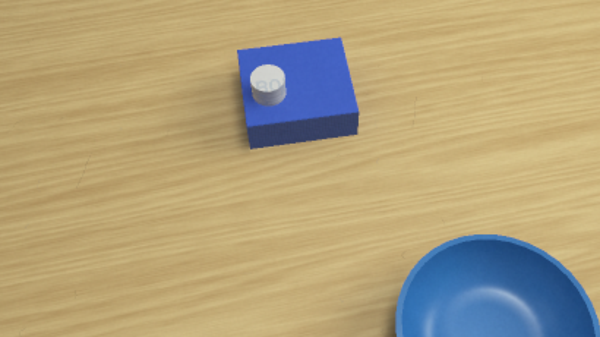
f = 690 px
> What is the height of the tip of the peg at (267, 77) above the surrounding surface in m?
0.014
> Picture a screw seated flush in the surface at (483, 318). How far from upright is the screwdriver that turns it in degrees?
0
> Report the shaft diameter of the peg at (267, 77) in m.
0.020
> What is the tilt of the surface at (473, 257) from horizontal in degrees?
51
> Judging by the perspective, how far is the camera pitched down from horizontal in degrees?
58
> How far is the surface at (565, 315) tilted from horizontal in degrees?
46
